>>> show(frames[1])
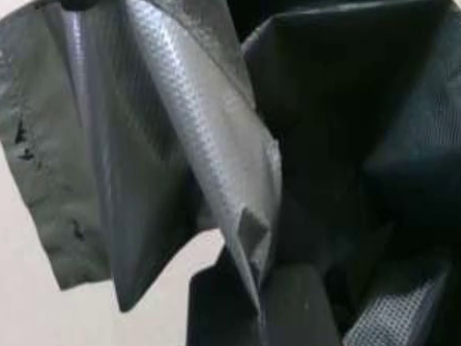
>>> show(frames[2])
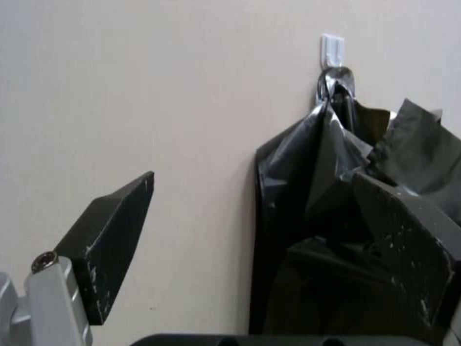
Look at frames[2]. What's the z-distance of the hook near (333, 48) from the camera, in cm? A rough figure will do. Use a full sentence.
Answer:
From the lens, the hook near (333, 48) is about 43 cm away.
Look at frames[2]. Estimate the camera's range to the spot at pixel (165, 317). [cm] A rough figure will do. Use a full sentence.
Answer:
The distance between the lens and the spot at pixel (165, 317) is 38 cm.
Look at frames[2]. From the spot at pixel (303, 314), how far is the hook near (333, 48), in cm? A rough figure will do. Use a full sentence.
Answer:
Taking depth into account, the spot at pixel (303, 314) and the hook near (333, 48) are 35 cm apart.
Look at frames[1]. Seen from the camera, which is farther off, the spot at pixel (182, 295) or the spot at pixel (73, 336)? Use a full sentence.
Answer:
Of the two, the spot at pixel (182, 295) and the spot at pixel (73, 336), the farther is the spot at pixel (73, 336).
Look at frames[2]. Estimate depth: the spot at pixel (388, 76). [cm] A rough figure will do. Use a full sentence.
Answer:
From where the picture was taken, the spot at pixel (388, 76) is about 45 cm away.
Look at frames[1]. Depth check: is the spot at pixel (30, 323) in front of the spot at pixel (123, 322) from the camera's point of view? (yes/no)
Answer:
no
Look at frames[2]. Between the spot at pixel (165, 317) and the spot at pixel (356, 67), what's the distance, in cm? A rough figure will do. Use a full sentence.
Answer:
The spot at pixel (356, 67) lies at a distance from the spot at pixel (165, 317) of about 47 cm.
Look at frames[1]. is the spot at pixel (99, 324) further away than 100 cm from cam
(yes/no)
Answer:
no
